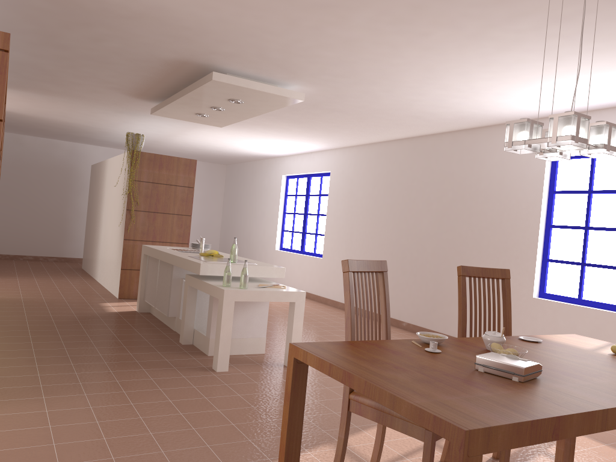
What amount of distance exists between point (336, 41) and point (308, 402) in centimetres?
250

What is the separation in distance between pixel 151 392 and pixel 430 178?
4.39 m

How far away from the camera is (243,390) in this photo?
3.77 metres

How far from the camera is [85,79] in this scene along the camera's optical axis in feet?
18.1

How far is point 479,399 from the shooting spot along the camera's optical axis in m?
1.54

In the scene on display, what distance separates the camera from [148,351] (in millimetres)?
4581

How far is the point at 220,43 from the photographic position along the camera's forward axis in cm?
398

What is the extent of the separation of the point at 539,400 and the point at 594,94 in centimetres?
364

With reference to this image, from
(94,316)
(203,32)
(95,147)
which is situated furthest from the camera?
(95,147)

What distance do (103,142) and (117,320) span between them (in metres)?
5.98

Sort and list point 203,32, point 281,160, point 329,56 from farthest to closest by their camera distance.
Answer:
point 281,160
point 329,56
point 203,32

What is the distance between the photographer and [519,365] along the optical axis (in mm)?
1800

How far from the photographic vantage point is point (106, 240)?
827 cm

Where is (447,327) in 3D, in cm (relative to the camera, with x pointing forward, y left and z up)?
(622, -162, -113)

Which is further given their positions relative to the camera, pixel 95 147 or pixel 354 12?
pixel 95 147

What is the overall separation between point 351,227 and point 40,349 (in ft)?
15.8

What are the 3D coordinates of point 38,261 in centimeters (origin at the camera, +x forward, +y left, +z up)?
(1069, 540, -62)

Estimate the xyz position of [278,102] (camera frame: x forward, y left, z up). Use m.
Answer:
(5.13, 0.29, 1.23)

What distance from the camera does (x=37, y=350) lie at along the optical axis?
4295mm

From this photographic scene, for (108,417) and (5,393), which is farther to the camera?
(5,393)

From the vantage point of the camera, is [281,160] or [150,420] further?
[281,160]

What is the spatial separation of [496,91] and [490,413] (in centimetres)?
372

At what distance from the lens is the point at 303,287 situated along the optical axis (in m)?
9.17
